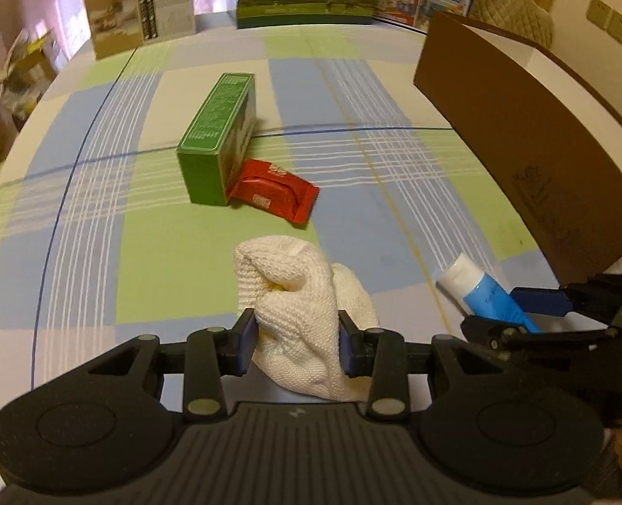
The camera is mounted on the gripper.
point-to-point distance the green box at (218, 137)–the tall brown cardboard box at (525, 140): 26 centimeters
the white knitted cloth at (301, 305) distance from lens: 13 centimeters
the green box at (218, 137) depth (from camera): 19 centimeters
